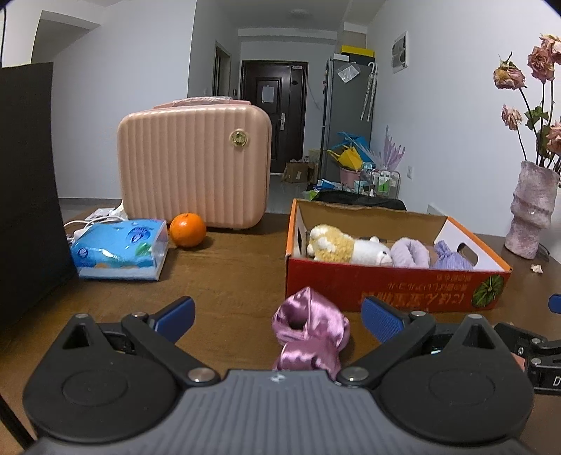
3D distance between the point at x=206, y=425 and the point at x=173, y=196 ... 19 inches
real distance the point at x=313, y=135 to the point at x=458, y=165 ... 144 inches
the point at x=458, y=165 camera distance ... 43 inches
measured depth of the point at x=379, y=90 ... 93 inches
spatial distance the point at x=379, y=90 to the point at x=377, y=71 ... 12 inches
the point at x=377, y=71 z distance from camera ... 94 inches
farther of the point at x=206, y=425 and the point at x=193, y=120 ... the point at x=193, y=120
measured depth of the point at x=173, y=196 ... 18 inches
